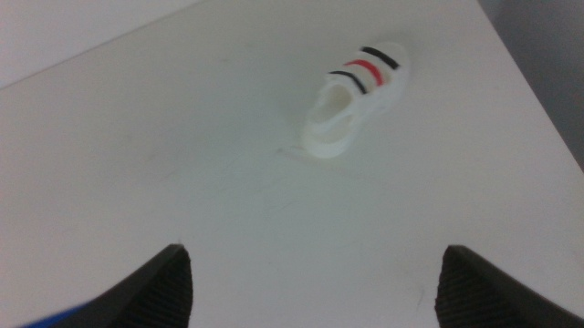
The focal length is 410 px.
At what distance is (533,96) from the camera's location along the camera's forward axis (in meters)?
0.361

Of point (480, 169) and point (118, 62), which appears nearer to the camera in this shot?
point (480, 169)

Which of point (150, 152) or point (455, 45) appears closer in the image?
point (455, 45)

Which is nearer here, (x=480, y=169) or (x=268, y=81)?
(x=480, y=169)

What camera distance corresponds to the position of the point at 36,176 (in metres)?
0.463

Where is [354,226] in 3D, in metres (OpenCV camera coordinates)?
(0.055, 0.056, 0.362)

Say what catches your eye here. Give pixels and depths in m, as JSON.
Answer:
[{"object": "shoe", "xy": [357, 97], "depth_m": 0.347}]

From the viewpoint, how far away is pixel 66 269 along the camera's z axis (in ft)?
1.383

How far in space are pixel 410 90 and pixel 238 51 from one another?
190 mm

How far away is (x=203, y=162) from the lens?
422 mm

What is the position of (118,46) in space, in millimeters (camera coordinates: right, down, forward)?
(-211, -142, 502)

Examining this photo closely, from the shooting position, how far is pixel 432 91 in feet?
1.260

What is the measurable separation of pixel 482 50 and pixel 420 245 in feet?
0.631

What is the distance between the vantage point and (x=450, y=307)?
4.32 inches

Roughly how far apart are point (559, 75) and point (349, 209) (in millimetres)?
384

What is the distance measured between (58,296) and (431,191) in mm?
372

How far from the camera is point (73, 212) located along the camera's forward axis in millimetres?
441

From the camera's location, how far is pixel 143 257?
405 mm
